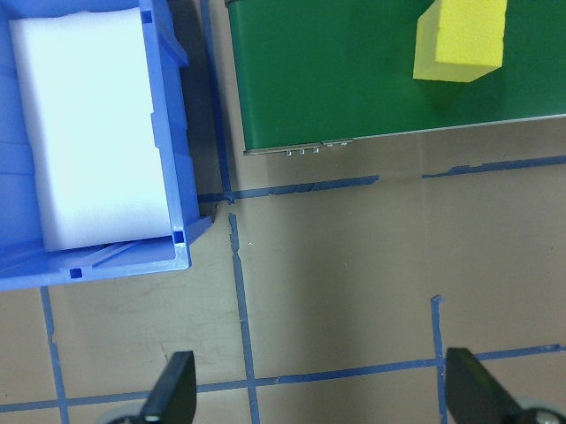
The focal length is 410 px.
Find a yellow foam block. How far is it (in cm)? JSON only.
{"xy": [461, 33], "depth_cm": 35.8}
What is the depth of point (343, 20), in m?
0.413
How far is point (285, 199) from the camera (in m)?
0.495
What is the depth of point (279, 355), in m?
0.513
